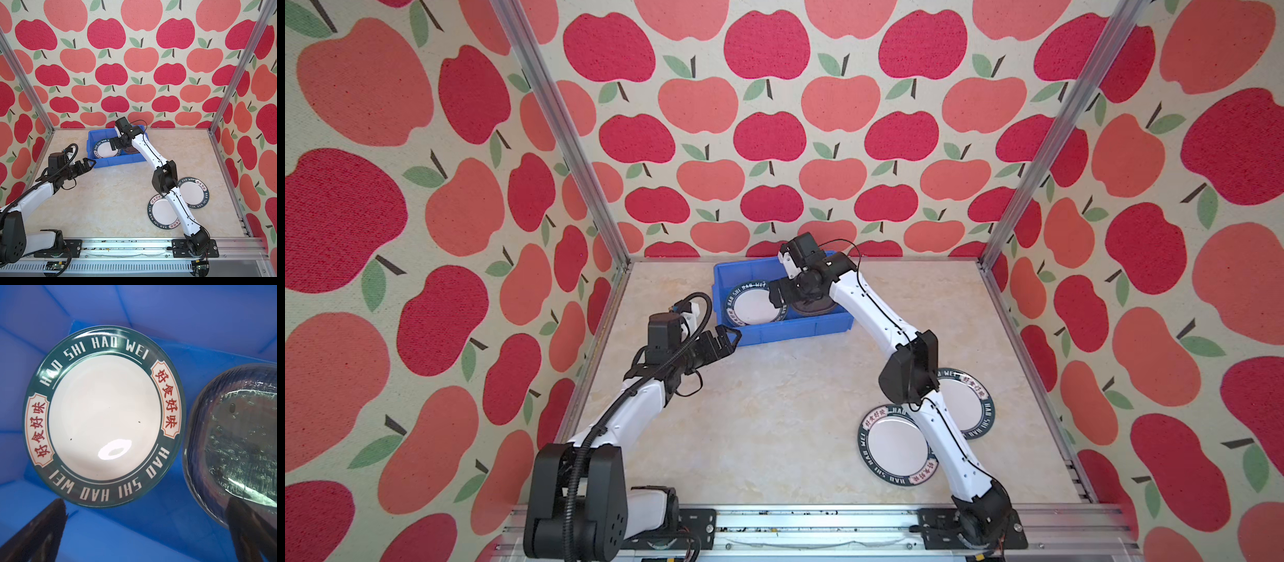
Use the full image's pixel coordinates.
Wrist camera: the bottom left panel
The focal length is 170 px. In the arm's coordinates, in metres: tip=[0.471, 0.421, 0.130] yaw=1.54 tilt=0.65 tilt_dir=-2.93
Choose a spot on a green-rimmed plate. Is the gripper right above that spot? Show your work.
Green-rimmed plate: pixel (103, 420)
Where the gripper would land: (156, 478)
Offset right in the image ≈ -0.063 m
Offset up in the image ≈ 0.055 m
Image right, in the arm's axes = (cos(yaw), sin(yaw)) = (cos(1.54), sin(1.54)) = (0.031, 1.000)
Image up, in the arm's axes = (-sin(yaw), cos(yaw)) = (-1.000, 0.031)
Move = offset right · image right + offset up · image up = -0.063 · (0.031, 1.000) + 0.055 · (-1.000, 0.031) = (-0.057, -0.061) m
Target = tip + move = (0.471, 0.421) + (-0.057, -0.061) = (0.414, 0.360) m
Length of the move = √((-0.057)² + (-0.061)²) = 0.083 m
Lined up (within 0.02 m)? 0.083 ≥ 0.02, so no
